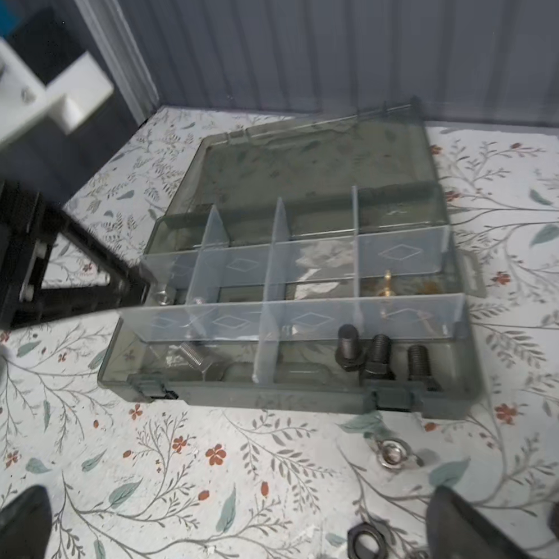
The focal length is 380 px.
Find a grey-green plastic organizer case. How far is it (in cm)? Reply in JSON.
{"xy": [286, 183], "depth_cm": 48.4}
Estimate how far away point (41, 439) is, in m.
0.37
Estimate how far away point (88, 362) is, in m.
0.41
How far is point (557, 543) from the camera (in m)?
0.22
